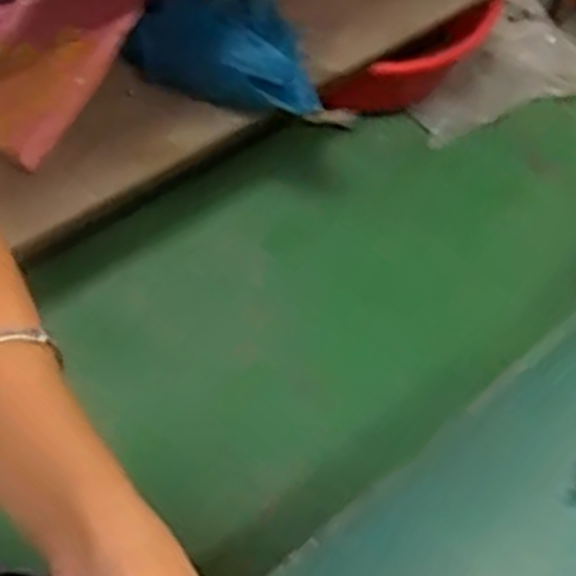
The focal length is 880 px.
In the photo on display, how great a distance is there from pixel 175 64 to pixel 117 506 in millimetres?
921

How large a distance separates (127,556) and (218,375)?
981mm

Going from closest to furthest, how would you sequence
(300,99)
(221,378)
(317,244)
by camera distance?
(300,99) → (221,378) → (317,244)

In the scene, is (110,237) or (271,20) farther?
(110,237)

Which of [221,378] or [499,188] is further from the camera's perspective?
[499,188]

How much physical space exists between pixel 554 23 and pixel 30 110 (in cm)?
104.2

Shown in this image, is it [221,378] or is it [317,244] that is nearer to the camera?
[221,378]

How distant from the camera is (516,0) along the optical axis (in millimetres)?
1670

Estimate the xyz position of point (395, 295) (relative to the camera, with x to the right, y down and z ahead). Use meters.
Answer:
(0.170, 0.011, 1.410)

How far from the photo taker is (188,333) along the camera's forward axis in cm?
131.7

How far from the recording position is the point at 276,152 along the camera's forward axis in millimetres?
1477

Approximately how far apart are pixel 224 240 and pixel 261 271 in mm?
78

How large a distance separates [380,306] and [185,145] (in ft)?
1.368

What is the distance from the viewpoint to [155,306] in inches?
52.29

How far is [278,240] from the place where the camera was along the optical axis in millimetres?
1420

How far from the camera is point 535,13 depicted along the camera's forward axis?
5.441 feet

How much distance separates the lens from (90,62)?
112.7cm

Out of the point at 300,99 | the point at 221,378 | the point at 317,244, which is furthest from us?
the point at 317,244

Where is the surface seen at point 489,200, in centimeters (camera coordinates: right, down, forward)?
(34.3, -14.9, 151.3)

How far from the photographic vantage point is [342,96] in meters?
1.566

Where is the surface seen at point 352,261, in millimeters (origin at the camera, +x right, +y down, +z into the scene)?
(104, -43, 1428)

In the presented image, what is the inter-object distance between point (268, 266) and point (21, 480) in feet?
3.510

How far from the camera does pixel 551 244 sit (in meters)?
1.478
